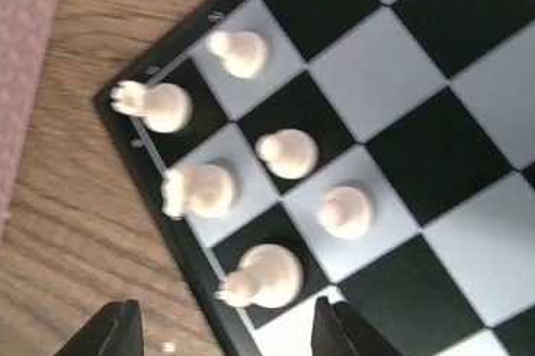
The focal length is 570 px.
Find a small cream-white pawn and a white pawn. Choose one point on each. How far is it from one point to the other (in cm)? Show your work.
Small cream-white pawn: pixel (288, 153), depth ≈ 17.5 cm
White pawn: pixel (346, 211), depth ≈ 16.9 cm
Difference across the image ≈ 2.4 cm
Depth difference = 17.5 - 16.9 = 0.6 cm
Distance = √(difference across the image² + depth difference²) = √(2.4² + 0.6²) = 2.5 cm
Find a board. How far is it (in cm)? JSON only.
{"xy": [470, 21], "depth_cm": 16.8}
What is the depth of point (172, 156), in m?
0.207
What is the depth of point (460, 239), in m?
0.163
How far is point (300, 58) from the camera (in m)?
0.190
